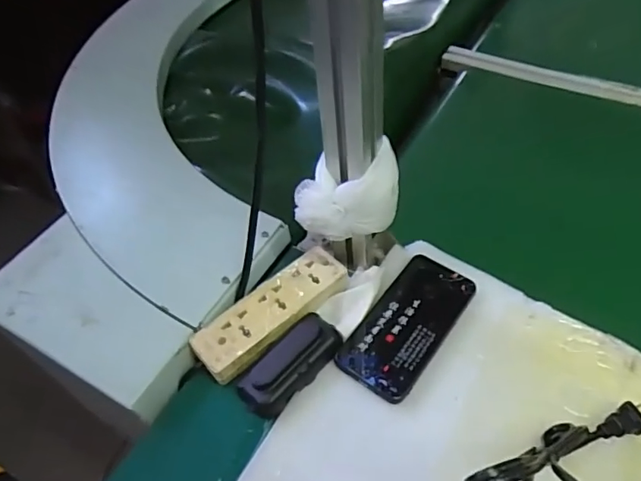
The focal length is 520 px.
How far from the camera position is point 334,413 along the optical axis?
0.461 metres

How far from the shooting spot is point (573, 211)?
79.5 centimetres

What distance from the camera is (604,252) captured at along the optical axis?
768 millimetres

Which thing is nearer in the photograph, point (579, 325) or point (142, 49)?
point (579, 325)

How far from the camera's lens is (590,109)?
79.2 centimetres

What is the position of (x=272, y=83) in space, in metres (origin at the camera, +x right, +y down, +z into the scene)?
(-0.077, -0.254, 0.846)

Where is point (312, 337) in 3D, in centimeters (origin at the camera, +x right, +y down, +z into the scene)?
(-0.7, 9.3, 50.0)

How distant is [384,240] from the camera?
0.569 metres

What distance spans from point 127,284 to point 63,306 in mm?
67

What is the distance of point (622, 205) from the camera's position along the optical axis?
753 millimetres

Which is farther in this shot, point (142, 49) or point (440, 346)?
point (142, 49)

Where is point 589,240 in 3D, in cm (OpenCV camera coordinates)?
(40.9, -0.1, 78.1)

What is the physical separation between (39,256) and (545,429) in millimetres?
543

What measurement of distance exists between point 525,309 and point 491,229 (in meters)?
0.356

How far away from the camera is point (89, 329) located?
0.527 metres

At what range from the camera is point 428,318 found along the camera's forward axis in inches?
20.18

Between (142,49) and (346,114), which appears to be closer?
(346,114)

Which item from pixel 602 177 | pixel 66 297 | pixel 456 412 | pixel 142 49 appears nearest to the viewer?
pixel 456 412

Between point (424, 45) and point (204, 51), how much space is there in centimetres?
38.9

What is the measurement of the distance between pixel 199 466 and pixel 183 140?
0.433 metres

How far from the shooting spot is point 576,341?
494mm

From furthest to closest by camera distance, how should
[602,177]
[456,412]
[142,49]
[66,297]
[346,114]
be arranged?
[142,49] > [602,177] > [66,297] > [456,412] > [346,114]

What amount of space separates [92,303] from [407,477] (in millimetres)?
355
